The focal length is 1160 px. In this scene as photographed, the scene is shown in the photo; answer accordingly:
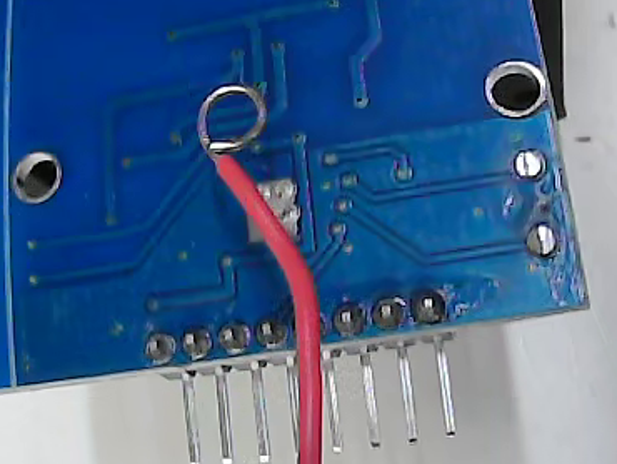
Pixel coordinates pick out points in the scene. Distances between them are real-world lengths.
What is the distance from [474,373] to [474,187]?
0.082m

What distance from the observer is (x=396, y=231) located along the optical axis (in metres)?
0.154

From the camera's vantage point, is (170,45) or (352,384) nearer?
(170,45)

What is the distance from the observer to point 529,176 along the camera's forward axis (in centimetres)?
15.1

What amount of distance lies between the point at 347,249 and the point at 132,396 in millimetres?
104

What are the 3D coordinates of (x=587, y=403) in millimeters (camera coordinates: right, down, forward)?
(55, 34, 220)

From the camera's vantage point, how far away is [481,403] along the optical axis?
0.225 metres

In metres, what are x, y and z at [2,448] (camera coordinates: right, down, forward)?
(-0.070, 0.048, 0.247)

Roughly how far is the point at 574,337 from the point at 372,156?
86mm

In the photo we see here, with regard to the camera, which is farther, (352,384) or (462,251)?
(352,384)

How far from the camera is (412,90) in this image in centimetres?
15.9

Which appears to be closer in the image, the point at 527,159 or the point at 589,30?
the point at 527,159

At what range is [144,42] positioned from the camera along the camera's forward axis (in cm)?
16.9

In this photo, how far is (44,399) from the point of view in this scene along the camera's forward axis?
0.248 m

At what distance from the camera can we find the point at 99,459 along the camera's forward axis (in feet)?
0.790

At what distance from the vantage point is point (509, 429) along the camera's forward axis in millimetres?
222

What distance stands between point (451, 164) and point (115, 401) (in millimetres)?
117

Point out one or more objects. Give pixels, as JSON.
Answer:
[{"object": "ring terminal", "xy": [230, 121]}, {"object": "red wire", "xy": [304, 317]}]
